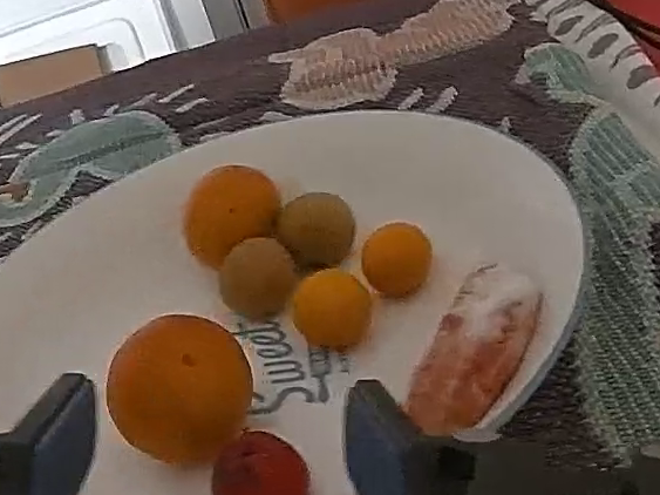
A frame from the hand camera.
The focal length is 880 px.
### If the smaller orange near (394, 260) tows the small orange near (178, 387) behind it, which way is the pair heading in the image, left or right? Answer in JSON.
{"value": "right"}

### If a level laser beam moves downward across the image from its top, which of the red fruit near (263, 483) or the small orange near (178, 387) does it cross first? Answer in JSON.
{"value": "the small orange"}

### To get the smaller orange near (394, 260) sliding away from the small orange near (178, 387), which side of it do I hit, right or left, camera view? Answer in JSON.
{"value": "left"}

